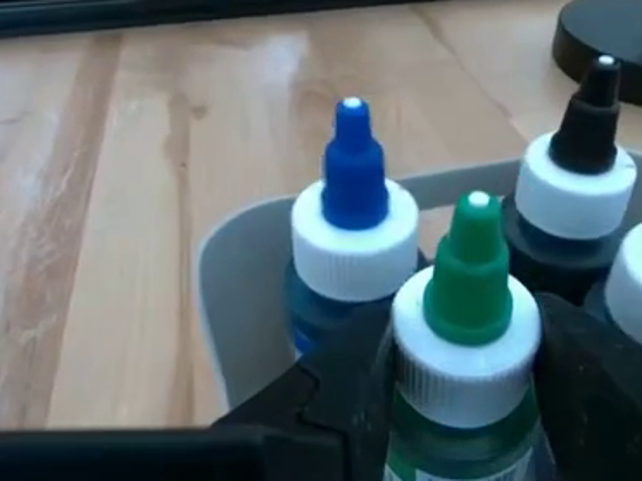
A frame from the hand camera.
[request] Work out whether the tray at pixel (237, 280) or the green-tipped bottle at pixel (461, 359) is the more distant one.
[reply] tray
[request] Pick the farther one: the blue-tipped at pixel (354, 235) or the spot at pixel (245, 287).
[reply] spot at pixel (245, 287)
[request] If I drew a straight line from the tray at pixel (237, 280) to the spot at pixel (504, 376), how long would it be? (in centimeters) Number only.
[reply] 7.7
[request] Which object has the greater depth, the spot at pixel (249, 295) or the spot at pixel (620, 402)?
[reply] spot at pixel (249, 295)
